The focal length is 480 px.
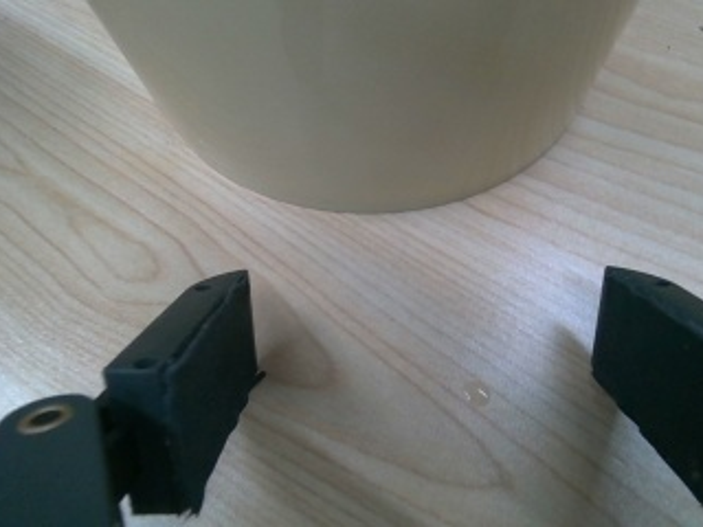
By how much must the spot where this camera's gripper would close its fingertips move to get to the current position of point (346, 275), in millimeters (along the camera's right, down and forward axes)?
(-18, -4, 3)

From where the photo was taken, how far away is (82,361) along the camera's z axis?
108 millimetres

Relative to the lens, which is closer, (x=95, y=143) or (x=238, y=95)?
(x=238, y=95)

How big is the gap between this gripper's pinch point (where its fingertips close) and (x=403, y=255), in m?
0.01

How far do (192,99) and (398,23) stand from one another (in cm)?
5.0

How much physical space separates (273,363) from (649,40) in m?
0.15

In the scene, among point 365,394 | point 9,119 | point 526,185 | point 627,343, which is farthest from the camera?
point 9,119

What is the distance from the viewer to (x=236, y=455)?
0.318 ft

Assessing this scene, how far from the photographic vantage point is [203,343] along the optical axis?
0.07 m

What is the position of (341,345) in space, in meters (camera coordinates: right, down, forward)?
(-0.002, 0.018, 0.106)

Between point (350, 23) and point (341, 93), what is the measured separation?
0.56 inches

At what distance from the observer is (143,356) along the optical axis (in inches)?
2.43

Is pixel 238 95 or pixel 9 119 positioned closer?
pixel 238 95

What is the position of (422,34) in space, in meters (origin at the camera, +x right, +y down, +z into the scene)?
(0.012, -0.037, 0.076)

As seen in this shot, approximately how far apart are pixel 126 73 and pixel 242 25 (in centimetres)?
9.3

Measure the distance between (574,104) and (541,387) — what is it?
0.230 feet

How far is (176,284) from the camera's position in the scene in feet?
0.38

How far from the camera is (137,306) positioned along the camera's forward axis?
0.11m

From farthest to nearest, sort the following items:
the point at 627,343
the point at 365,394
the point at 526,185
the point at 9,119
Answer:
1. the point at 9,119
2. the point at 526,185
3. the point at 365,394
4. the point at 627,343

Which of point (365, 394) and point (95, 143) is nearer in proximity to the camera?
point (365, 394)

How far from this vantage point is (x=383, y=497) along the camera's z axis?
9.1 centimetres

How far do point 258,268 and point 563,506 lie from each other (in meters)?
0.08

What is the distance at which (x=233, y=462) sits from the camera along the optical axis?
3.79 inches

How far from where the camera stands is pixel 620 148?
0.13 m

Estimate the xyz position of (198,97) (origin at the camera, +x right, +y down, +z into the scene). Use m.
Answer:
(-0.031, -0.034, 0.100)

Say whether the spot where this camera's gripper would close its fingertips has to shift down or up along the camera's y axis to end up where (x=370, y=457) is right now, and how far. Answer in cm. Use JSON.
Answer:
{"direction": "down", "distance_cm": 3.2}

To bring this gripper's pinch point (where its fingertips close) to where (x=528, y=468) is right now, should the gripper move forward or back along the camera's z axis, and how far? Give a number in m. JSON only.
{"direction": "back", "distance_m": 0.020}
